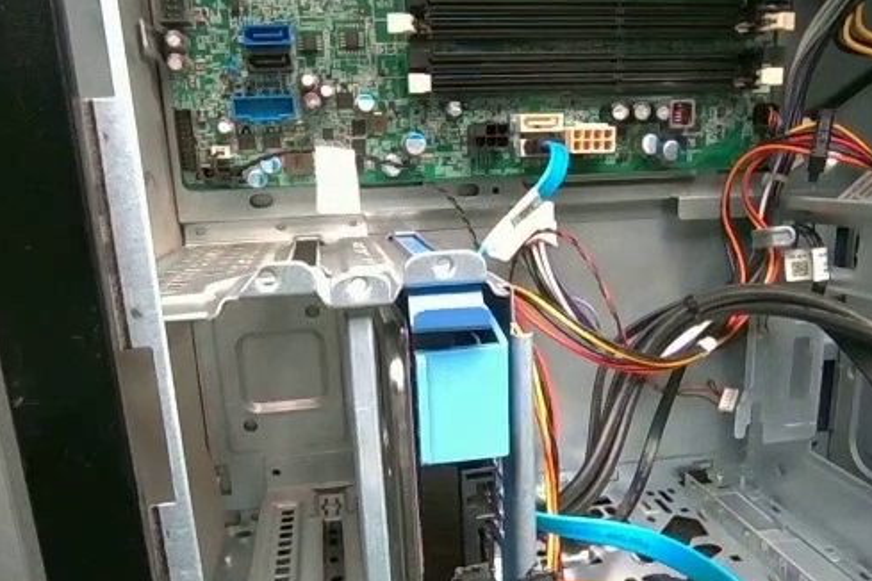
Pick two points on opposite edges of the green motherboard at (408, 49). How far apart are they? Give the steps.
Physical size ≈ 23.6 cm
Opposite edges: (163, 49), (765, 49)
Size in pixels = 765 - 163 = 602 px
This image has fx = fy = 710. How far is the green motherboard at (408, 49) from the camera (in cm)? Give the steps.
Distance = focal length · physical size / size in pixels = 710 · 23.6 / 602 = 27.8 cm
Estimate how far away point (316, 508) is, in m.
0.305
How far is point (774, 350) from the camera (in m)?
0.287
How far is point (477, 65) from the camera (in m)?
0.274
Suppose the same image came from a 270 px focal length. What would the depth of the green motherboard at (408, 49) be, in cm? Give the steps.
Distance = focal length · physical size / size in pixels = 270 · 23.6 / 602 = 10.6 cm
